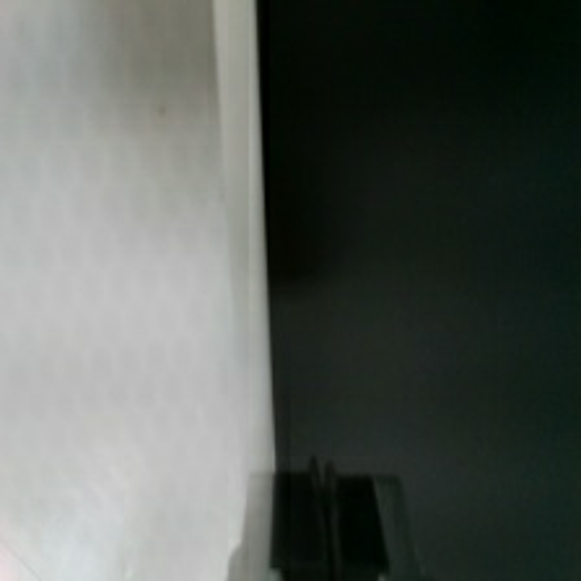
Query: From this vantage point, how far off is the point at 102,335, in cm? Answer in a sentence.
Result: Measured from the camera, the point at 102,335 is 10.9 centimeters away.
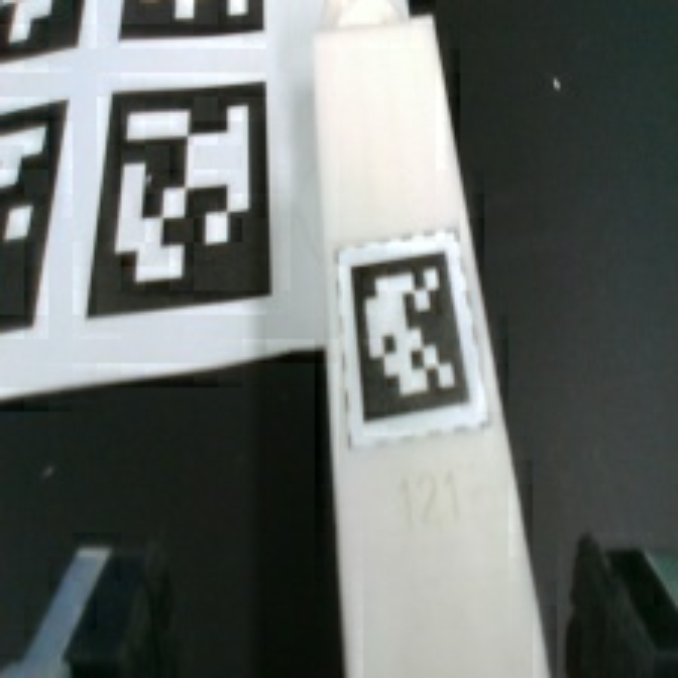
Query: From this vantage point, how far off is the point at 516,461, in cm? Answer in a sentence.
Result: Measured from the camera, the point at 516,461 is 11.6 centimeters away.
